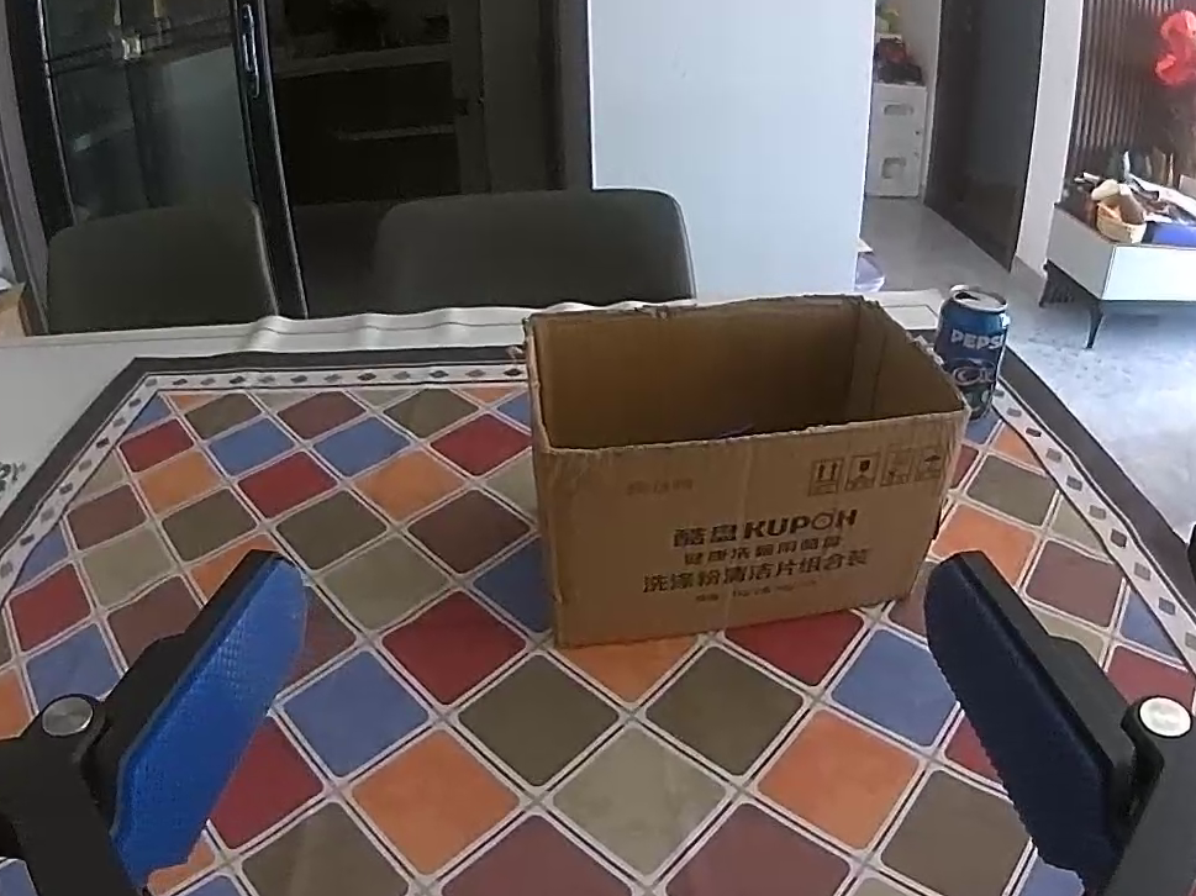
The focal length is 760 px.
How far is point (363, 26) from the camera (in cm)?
324.8
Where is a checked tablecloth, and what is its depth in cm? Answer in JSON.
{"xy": [502, 797], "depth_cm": 33.4}
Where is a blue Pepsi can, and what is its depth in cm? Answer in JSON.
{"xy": [975, 354], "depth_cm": 58.7}
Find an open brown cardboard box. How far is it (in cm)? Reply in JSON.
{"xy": [748, 477], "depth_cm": 37.0}
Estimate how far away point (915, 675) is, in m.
0.39
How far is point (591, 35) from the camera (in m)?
1.42
